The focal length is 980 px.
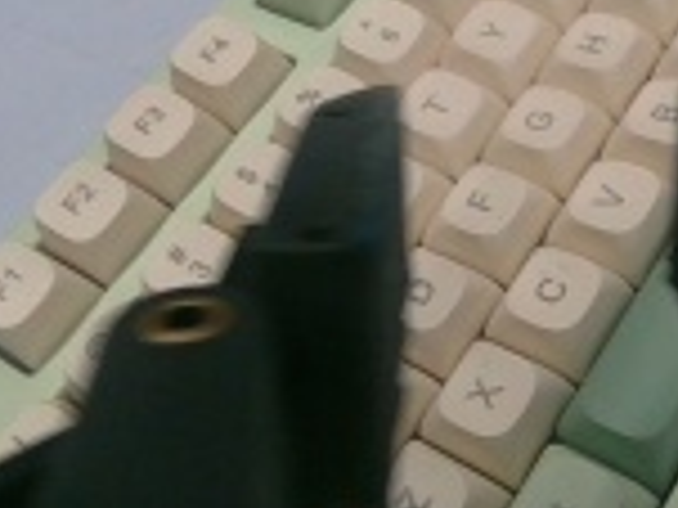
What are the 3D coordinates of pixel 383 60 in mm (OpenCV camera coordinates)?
(9, -36, 181)

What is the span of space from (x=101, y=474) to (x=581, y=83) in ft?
0.413

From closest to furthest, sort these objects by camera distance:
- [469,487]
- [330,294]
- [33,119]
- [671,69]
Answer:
[330,294], [469,487], [671,69], [33,119]

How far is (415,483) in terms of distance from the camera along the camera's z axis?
0.139 metres

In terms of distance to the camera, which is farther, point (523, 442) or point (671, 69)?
point (671, 69)

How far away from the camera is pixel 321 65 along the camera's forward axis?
183 millimetres

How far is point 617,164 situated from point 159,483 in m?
0.111

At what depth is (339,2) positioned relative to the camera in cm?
19.9

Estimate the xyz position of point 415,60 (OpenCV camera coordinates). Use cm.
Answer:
(1.5, -3.6, 18.1)

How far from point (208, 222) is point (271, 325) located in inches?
3.96

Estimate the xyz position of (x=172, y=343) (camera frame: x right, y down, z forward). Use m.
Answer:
(-0.012, 0.007, 0.078)

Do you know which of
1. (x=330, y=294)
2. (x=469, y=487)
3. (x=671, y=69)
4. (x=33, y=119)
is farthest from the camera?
(x=33, y=119)

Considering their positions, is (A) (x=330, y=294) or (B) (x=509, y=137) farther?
(B) (x=509, y=137)

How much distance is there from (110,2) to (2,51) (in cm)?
3.3

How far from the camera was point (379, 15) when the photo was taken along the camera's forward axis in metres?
0.186

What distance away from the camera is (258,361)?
76mm

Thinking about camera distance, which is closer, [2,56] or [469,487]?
[469,487]

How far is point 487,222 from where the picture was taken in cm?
15.7

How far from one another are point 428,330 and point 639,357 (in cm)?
3.3

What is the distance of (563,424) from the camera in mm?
139

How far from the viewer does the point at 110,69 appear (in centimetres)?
26.4

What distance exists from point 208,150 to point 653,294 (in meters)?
0.088

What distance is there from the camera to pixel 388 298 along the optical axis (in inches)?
3.43
